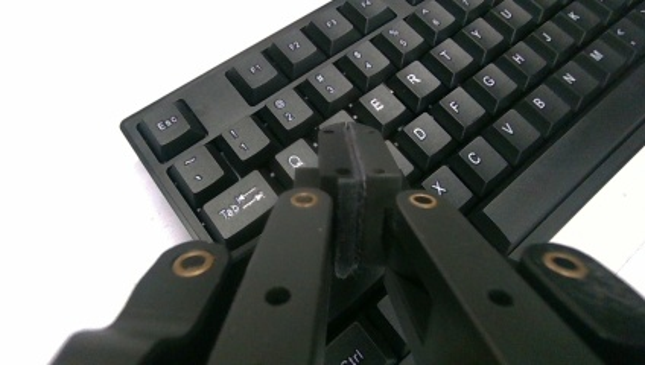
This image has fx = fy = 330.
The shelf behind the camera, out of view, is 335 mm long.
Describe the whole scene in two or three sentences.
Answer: A black computer keyboard with white lettering lies at an angle on a white surface. A dark gripper with brass-coloured ring inserts reaches in from the bottom of the view, its closed jaws covering some of the keys on the left side of the keyboard.
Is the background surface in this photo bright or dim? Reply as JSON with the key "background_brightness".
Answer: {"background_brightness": "bright"}
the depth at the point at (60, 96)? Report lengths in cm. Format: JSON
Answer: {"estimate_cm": 13.8}
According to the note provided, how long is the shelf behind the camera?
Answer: The note says the shelf is 335 mm long.
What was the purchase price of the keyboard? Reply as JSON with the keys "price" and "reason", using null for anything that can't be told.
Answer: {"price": null, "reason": "The photo doesn't show what the keyboard cost, so I can't tell."}
